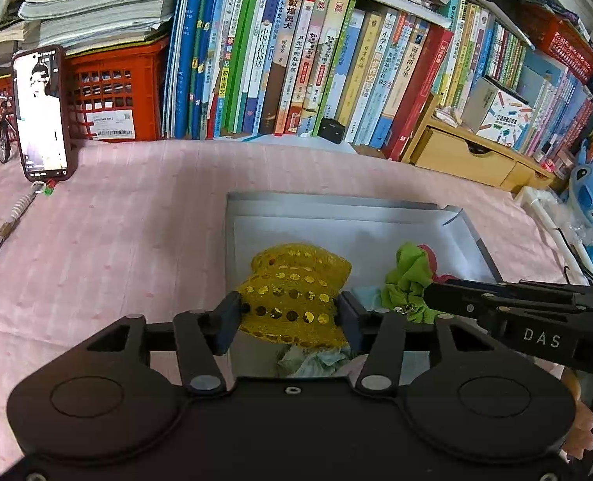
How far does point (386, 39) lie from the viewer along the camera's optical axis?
320 mm

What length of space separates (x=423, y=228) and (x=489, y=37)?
1.214 feet

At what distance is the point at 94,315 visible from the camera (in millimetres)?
191

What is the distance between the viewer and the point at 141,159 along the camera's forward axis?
0.309 meters

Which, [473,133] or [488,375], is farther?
[473,133]

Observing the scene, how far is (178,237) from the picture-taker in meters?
0.259

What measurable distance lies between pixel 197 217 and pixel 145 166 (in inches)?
4.19

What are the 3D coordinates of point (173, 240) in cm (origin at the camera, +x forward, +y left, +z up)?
(25.5, 11.4, -0.1)

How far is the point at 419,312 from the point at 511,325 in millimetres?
108

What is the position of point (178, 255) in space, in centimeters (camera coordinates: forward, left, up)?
(24.7, 10.6, -1.4)

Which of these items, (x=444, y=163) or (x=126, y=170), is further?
(x=444, y=163)

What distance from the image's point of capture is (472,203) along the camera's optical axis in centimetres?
42.3

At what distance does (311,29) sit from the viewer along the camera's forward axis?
29.9 cm

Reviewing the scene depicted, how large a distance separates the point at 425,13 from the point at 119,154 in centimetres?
43.9

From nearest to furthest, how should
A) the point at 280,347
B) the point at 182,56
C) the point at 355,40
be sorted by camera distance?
the point at 280,347 < the point at 182,56 < the point at 355,40

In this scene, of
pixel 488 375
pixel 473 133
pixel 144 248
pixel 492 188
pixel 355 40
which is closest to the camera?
pixel 488 375

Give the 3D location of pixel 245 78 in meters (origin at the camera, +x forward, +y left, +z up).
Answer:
(0.334, 0.067, 0.210)

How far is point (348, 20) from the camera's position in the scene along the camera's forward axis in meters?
0.297

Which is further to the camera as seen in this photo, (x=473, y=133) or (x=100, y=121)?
(x=473, y=133)

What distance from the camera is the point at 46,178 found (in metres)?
0.254

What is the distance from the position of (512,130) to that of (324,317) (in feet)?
1.747

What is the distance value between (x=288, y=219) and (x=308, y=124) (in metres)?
0.197

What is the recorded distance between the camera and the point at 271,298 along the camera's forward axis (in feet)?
0.475
